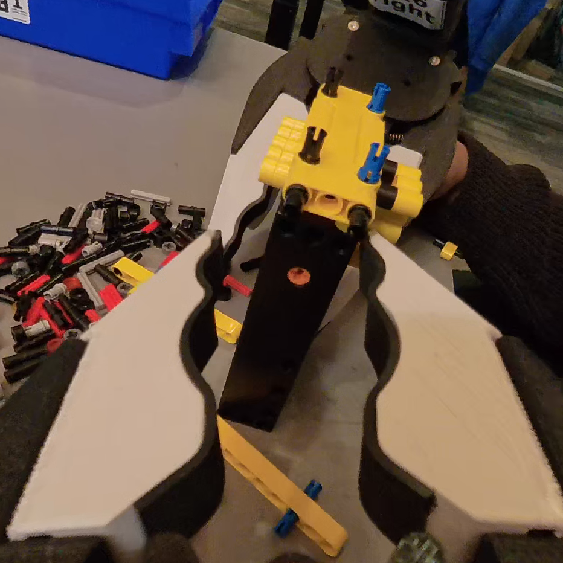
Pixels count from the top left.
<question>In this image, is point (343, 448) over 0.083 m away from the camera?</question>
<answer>Yes</answer>
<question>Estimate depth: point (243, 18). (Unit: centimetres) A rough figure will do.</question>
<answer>Roughly 305 cm.</answer>
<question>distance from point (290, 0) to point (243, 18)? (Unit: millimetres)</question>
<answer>Straight line: 1686 mm.</answer>
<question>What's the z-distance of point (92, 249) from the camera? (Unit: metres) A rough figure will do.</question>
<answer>The depth is 0.25 m.</answer>
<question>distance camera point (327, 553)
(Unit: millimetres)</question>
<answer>167 mm, roughly.</answer>
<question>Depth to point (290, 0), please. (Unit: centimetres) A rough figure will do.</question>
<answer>It's about 156 cm away.</answer>
